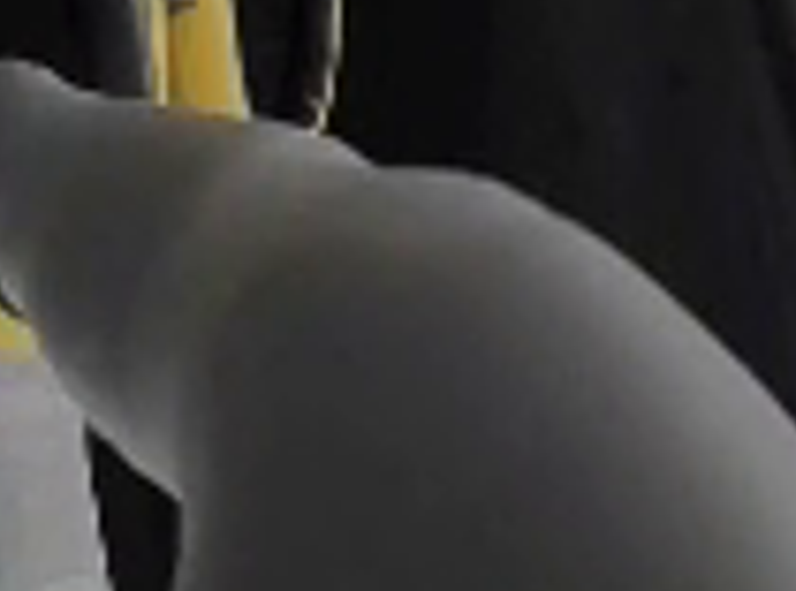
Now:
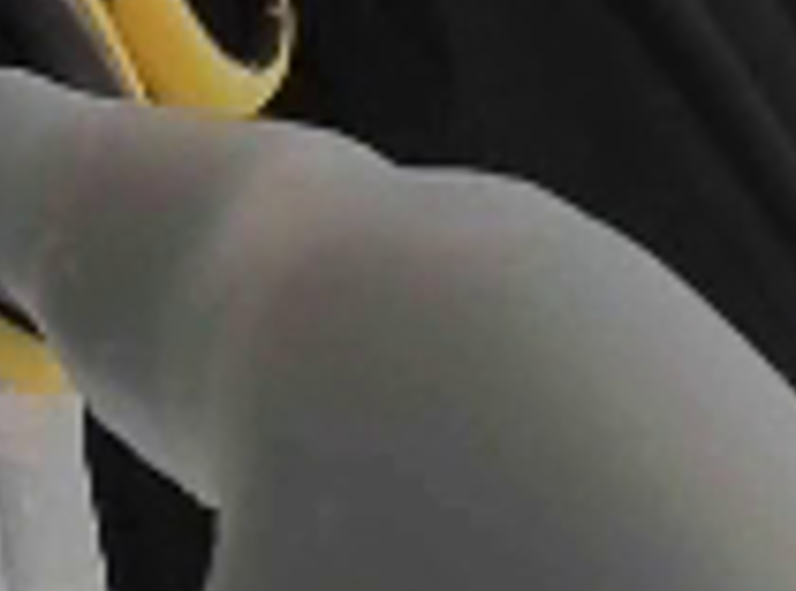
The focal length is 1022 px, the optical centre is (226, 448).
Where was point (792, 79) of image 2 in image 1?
out of view
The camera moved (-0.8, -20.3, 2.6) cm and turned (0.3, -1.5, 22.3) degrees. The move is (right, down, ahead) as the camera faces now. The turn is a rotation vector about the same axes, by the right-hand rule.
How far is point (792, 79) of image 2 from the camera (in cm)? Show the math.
Same point in image 1: out of view, so can't triangulate
Depth ≈ 85.8 cm
